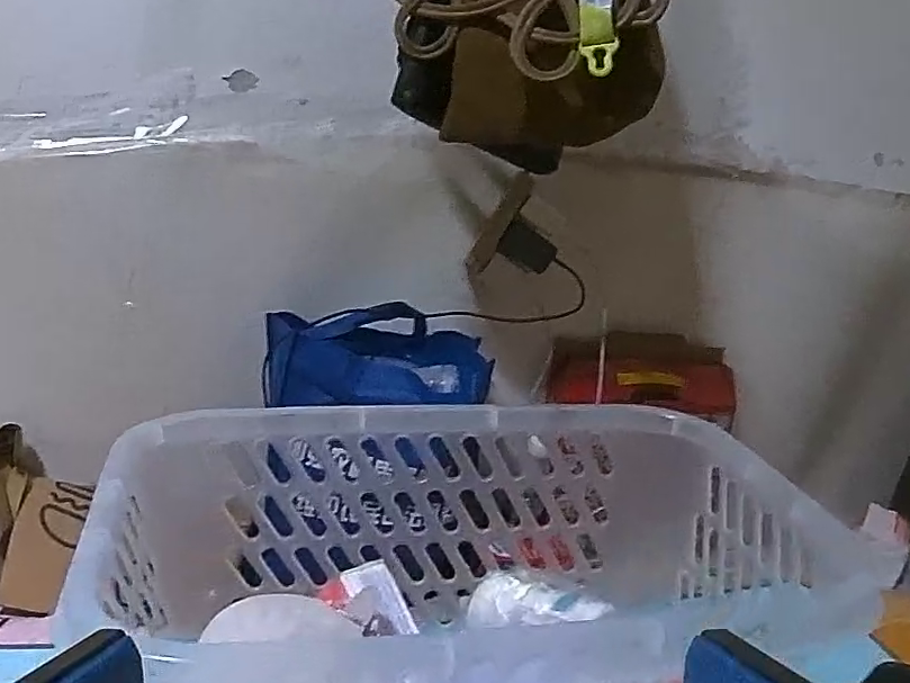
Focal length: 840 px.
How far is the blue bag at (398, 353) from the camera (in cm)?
100.5
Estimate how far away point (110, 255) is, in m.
0.964
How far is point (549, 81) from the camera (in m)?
0.735
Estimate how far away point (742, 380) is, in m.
1.162
